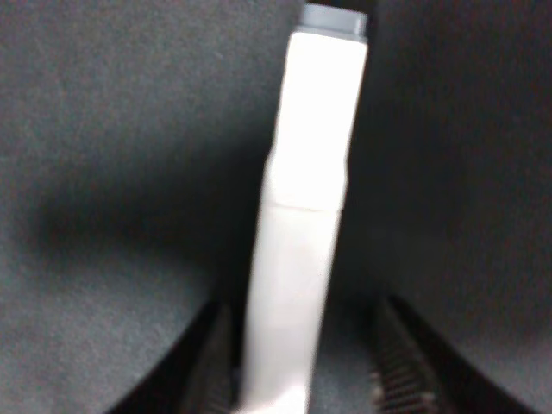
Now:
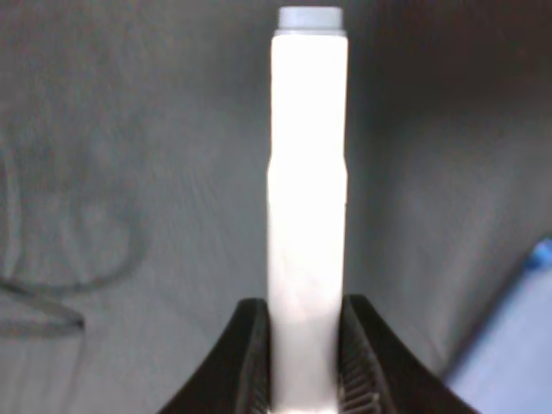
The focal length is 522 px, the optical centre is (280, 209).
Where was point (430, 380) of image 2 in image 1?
on the gripper
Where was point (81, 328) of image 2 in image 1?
out of view
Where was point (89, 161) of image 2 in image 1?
out of view
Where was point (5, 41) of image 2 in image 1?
out of view
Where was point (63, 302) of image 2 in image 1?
out of view
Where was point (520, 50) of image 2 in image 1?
out of view
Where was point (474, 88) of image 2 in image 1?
out of view
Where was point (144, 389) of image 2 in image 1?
out of view
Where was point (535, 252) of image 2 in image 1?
out of view
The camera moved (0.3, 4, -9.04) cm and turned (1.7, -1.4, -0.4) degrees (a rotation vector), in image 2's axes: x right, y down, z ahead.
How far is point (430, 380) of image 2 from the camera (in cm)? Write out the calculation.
Match in image 1: it moves with the camera, so can't triangulate
Depth by eye ≈ 8.1 cm
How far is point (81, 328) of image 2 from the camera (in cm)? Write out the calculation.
Match in image 1: out of view, so can't triangulate
Depth by eye ≈ 22.5 cm
